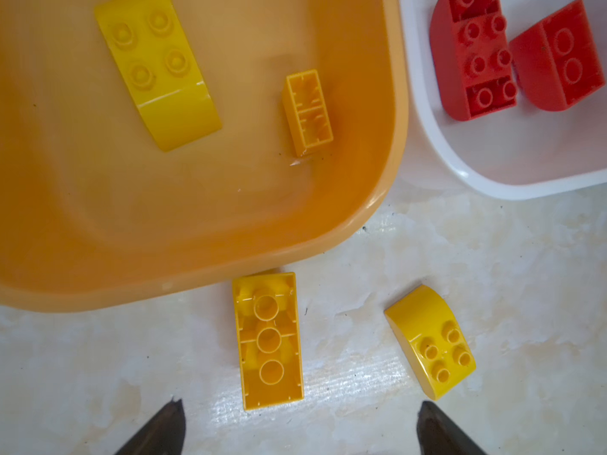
[request] Scanning sideways across the image, starting from which edge, left or right, would the yellow tub at <118, 248> turn up sooner?
[reply] left
[request] To centre the studs-up yellow brick at <431, 342> in the shot, which way should the camera pan, left or right?
[reply] right
[request] If the upturned yellow brick at <269, 342> were shoved sideways into the studs-up yellow brick at <431, 342>, which side of the upturned yellow brick at <269, 342> would take the hit, right or left, as the camera sees it?
[reply] right
